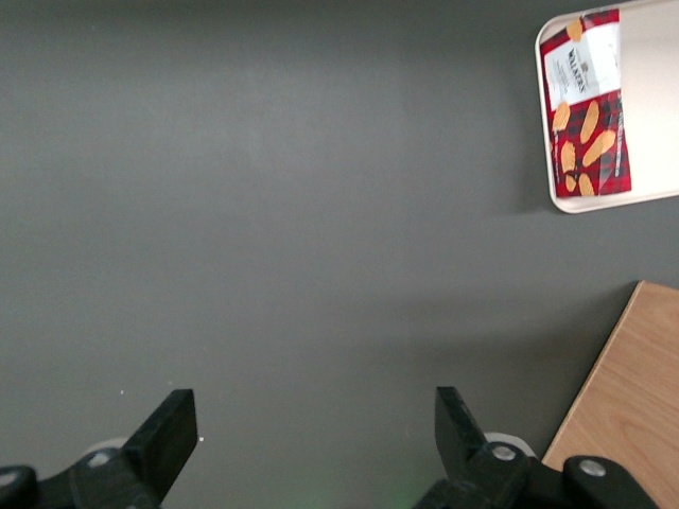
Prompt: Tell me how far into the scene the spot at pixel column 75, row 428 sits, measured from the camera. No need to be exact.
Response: 680 millimeters

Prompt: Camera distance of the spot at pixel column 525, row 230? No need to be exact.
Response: 603 millimeters

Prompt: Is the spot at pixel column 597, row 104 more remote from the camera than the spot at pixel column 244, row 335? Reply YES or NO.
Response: NO

